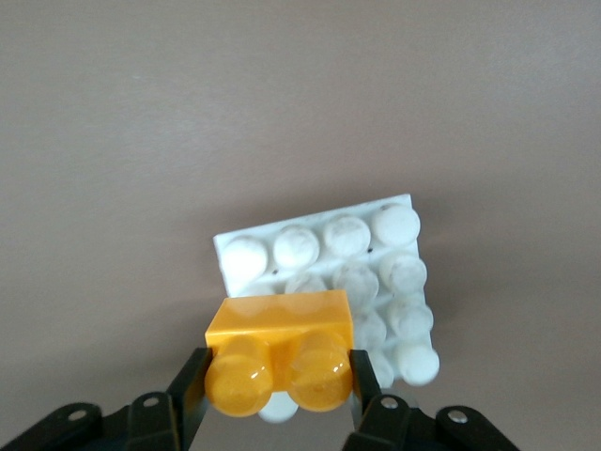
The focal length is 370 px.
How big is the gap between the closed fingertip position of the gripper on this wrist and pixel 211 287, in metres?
0.092

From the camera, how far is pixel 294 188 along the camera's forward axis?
0.231 metres

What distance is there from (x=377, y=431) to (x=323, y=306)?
0.080 m

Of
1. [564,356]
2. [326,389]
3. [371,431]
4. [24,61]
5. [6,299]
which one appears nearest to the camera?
[371,431]

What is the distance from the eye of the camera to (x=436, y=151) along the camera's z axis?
237 millimetres

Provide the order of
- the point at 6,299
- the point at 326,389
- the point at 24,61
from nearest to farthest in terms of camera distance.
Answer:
the point at 326,389 < the point at 24,61 < the point at 6,299

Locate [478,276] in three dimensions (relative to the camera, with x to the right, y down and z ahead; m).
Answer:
(0.124, 0.033, 0.257)

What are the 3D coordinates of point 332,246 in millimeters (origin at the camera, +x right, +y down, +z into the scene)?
(17, 10, 217)

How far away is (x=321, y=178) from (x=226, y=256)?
3.02 inches

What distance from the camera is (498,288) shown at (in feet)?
0.855

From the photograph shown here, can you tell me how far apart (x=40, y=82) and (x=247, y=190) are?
0.431ft

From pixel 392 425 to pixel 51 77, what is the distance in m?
0.244

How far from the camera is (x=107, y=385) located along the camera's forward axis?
24.3 centimetres

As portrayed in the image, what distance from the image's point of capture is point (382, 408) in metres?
0.110

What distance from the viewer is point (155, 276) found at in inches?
9.18

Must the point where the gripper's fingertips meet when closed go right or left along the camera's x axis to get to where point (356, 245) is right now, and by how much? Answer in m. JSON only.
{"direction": "right", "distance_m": 0.042}

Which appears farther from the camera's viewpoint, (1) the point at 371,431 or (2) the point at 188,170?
(2) the point at 188,170

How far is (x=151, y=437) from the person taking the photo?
0.090 m

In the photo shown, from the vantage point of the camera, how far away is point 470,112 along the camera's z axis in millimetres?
234

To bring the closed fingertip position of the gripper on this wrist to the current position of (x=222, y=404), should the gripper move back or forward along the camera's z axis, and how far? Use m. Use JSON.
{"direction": "back", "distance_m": 0.023}

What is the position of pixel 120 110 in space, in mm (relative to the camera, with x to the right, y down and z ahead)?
(-108, -70, 213)

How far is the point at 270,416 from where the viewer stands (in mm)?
221

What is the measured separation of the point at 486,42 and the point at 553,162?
0.093m

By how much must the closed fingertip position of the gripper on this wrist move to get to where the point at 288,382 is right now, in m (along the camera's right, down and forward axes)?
(0.004, -0.001, -0.020)

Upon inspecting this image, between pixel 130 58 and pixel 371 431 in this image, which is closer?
pixel 371 431

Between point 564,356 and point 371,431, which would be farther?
point 564,356

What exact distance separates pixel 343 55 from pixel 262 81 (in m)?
0.052
